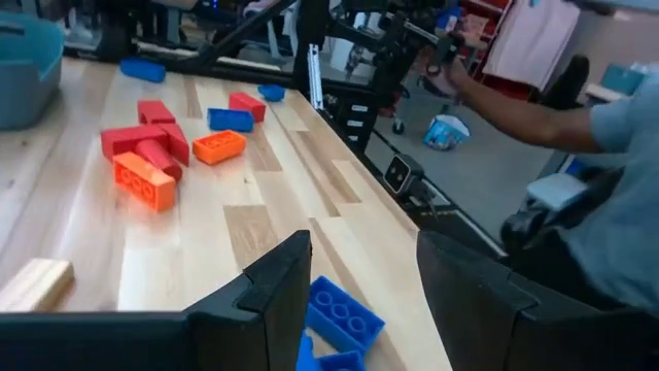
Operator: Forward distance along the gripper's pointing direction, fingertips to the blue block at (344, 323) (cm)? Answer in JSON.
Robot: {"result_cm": 10.5}
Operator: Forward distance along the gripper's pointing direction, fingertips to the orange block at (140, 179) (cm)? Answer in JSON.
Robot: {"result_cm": 20.6}
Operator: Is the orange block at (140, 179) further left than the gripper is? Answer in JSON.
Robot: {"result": true}
